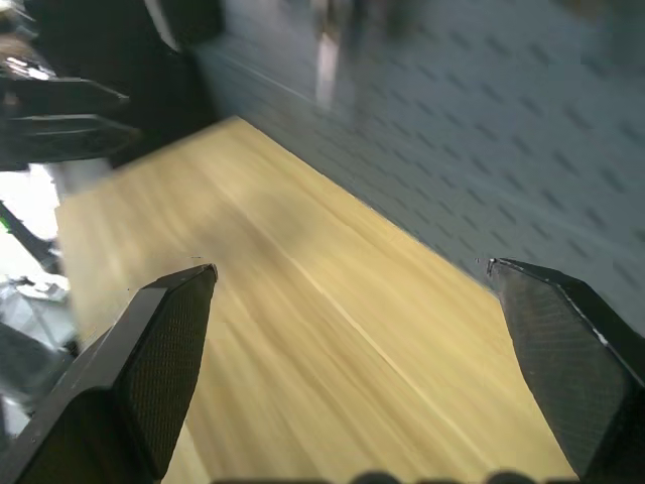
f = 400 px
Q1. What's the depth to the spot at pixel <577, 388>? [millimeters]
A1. Around 70 mm.

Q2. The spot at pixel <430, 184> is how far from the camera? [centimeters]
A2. I'd say 30.4 cm.

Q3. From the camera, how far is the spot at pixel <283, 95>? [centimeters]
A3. I'd say 44.1 cm.

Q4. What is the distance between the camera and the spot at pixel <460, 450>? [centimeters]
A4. The camera is 23.1 cm from the spot at pixel <460, 450>.

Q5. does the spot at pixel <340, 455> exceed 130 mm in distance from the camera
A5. Yep.

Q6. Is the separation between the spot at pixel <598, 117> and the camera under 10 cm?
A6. Nope.

